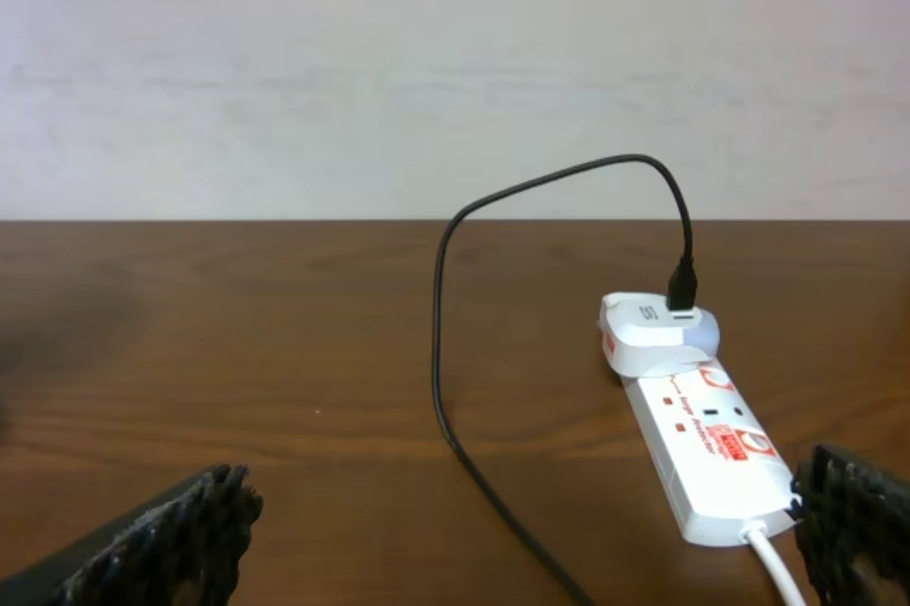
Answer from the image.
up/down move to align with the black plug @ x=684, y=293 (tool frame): down: 66 mm
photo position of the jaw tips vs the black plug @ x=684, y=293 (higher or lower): lower
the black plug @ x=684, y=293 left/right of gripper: right
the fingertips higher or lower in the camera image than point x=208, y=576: higher
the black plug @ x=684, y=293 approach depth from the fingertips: 248 mm
